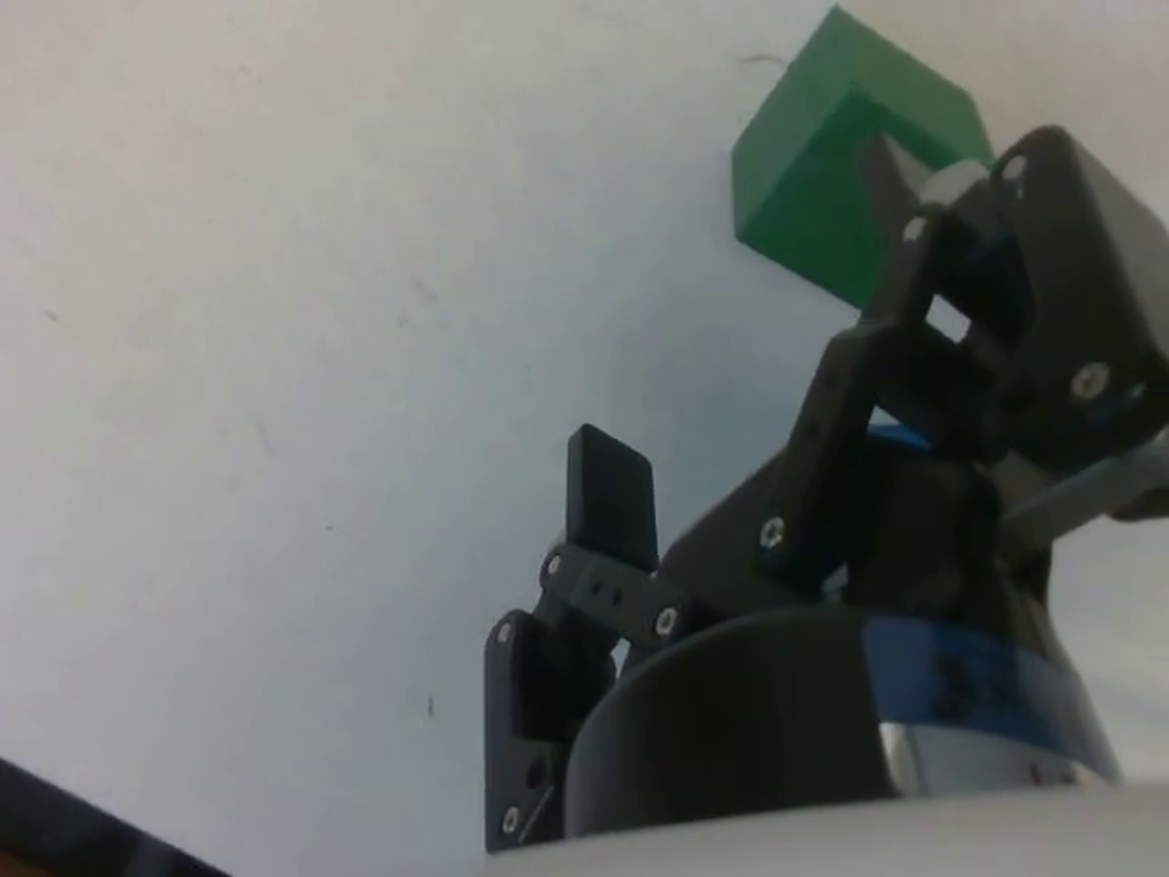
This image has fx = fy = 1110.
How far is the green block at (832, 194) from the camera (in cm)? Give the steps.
True size ≈ 6.6 cm
Edges: (782, 266), (923, 66)
Apparent size = √((923 - 782)² + (266 - 66)²) = 245 px
Depth = focal length · true size / apparent size = 1110 · 6.6 / 245 = 29.9 cm
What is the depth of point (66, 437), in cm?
43.1
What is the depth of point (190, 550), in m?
0.472
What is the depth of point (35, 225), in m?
0.367
